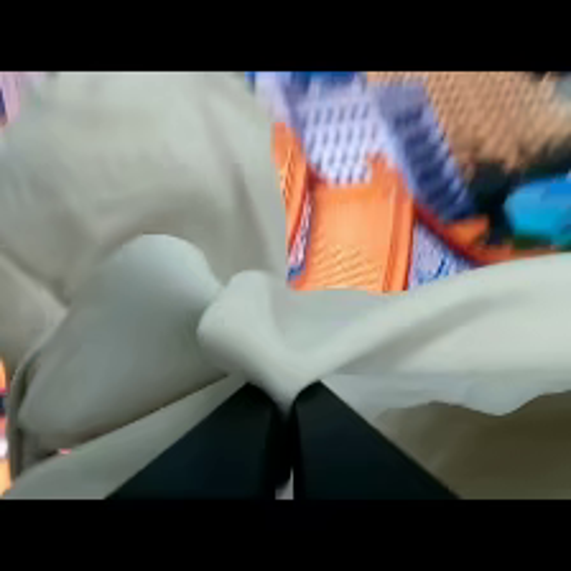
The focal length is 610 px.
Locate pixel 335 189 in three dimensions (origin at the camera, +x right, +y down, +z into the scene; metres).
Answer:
(0.085, -0.130, 0.758)

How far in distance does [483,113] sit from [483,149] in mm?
54

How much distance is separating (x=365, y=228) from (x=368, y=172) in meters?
0.083

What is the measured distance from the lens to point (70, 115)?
1.698 ft

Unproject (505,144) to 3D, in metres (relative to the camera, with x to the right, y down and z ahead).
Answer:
(0.327, -0.207, 0.836)

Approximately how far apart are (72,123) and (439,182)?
0.480 meters

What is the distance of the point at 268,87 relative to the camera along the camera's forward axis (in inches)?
31.31

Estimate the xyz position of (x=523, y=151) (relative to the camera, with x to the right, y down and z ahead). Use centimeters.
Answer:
(35.1, -19.6, 83.5)

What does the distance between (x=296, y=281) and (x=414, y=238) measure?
0.165 m

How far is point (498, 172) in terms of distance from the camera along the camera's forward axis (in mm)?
821

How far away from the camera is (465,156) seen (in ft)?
2.691

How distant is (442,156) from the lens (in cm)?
81.5

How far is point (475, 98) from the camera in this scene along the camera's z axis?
84.7cm

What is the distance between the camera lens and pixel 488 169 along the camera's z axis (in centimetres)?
82.1

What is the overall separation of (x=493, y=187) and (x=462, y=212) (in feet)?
0.219

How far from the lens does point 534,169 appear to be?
828 mm

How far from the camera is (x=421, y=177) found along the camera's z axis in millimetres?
796

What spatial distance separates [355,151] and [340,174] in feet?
0.147
